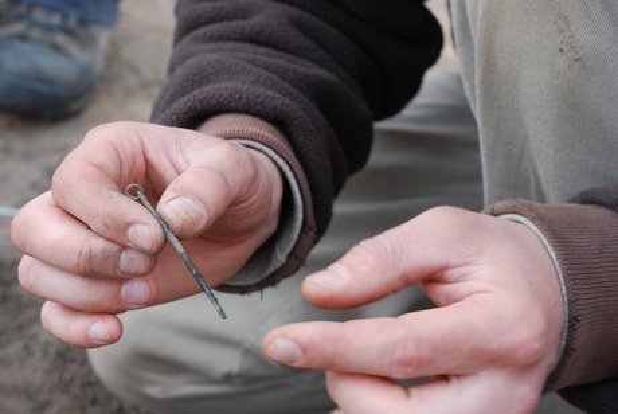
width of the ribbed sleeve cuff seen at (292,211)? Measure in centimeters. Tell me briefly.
Around 7.4 cm across.
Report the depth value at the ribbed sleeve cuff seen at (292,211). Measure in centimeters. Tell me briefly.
Depth: 53.8 cm.
